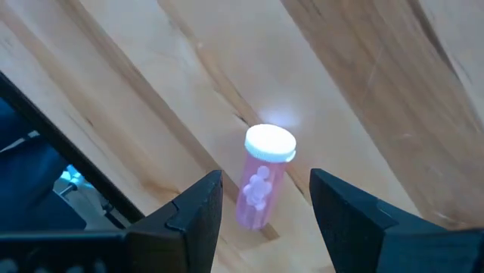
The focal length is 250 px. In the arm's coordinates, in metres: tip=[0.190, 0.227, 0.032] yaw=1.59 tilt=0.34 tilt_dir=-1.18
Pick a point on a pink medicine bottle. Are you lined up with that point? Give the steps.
Pink medicine bottle: at (269, 140)
Going straight down, the gripper lands at: (280, 154)
Error right in the picture ≈ -0.007 m
Error up in the picture ≈ 0.004 m
Picture right, in the arm's axes = (cos(yaw), sin(yaw)) = (cos(1.59), sin(1.59)) = (-0.019, 1.000)
Picture up, in the arm's axes = (-sin(yaw), cos(yaw)) = (-1.000, -0.019)
Move = error right · picture right + error up · picture up = -0.007 · (-0.019, 1.000) + 0.004 · (-1.000, -0.019) = (-0.004, -0.007) m
Goal = tip + move = (0.190, 0.227) + (-0.004, -0.007) = (0.186, 0.220) m
Length of the move = √((-0.004)² + (-0.007)²) = 0.008 m
Lined up (within 0.02 m)? 0.008 < 0.02, so yes
